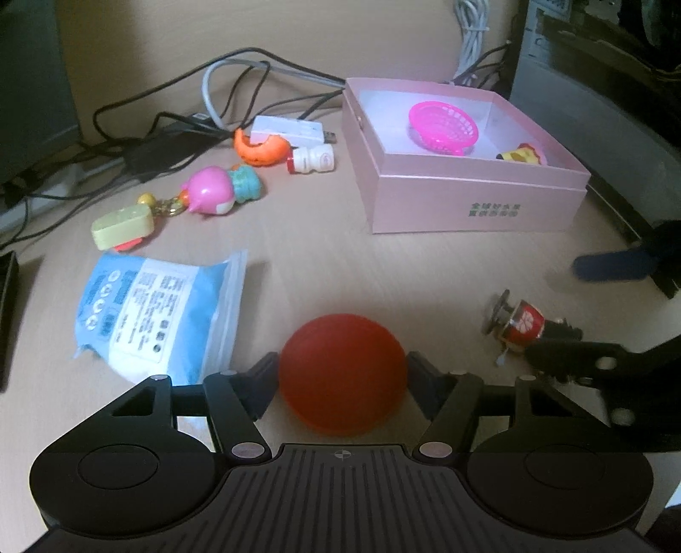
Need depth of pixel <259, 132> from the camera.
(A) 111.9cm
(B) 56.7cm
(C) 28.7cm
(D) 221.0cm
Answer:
C
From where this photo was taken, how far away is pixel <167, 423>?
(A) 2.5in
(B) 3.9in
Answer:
A
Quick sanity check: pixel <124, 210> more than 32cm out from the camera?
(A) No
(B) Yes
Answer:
A
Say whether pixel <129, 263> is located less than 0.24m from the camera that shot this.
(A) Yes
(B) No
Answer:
A
